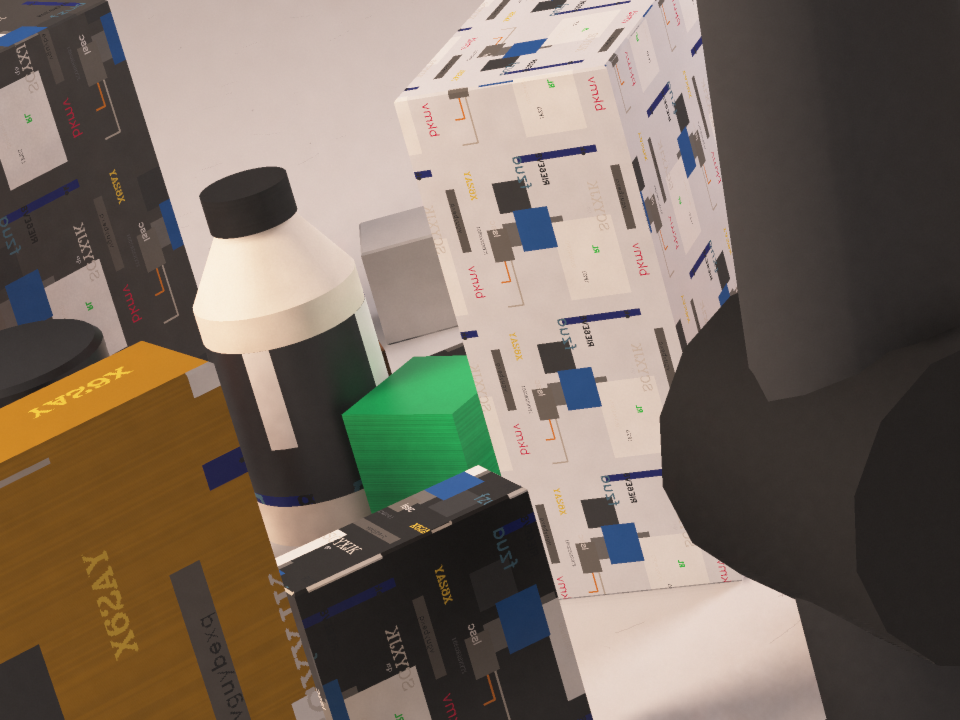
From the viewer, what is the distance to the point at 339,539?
3.286 feet

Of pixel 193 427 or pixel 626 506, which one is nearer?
pixel 193 427

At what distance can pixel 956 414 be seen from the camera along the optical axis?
83.8 centimetres

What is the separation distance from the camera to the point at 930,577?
0.843 m

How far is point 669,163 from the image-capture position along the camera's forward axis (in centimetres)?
110.6

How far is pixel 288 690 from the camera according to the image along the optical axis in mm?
903

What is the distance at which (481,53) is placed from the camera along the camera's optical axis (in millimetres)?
1111

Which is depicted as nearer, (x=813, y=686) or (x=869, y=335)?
(x=869, y=335)

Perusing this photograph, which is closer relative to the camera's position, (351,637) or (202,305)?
(351,637)

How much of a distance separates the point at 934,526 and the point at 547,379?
0.287m

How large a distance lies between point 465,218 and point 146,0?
94.0 cm

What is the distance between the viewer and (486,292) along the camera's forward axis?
110.7 cm

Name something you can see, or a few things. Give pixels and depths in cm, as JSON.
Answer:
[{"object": "bottle", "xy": [287, 352], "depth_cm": 121.2}, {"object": "box", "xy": [579, 260], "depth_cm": 109.4}]

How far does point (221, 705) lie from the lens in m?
0.893

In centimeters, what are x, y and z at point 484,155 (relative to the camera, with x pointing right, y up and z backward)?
(0.1, 6.0, -108.9)

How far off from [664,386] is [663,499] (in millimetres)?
38

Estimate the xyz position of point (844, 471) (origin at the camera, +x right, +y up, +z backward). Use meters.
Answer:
(0.082, -0.025, -0.834)

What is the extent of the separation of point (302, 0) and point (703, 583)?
84.7 centimetres
